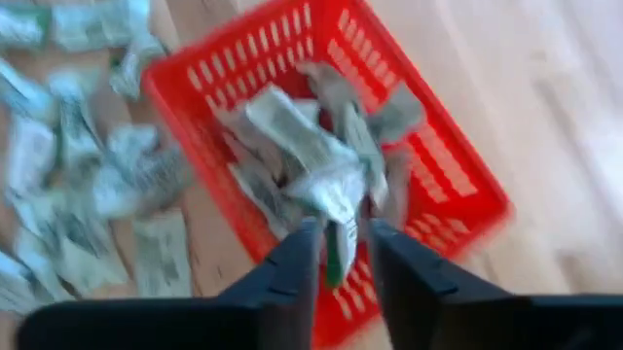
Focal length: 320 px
If the gripper moves 8 cm in the direction it points, is it still short of the red basket at (x=331, y=146), or not? Yes or no? Answer: no
From the gripper's perspective, how far above or below its aim is the red basket at (x=331, y=146)? Answer: 1.4 cm up
how much left or right till im lined up with the red basket at (x=331, y=146) Answer: 0.3 cm to the left
